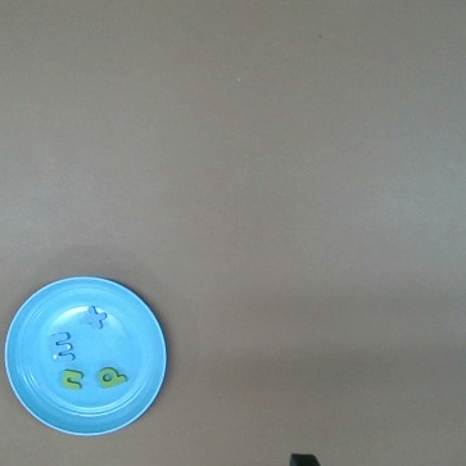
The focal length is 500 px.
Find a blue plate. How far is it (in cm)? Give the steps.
Position in the image: (85, 352)
Endpoints: (5, 356), (166, 356)
Span in the image = 166 - 5 = 161 px
Actual span ≈ 19.8 cm
Distance = focal length · actual span / span in the image = 500 · 19.8 / 161 = 61.5 cm
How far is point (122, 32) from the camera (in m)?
0.60
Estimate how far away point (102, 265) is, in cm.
62.5
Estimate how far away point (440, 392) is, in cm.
63.8
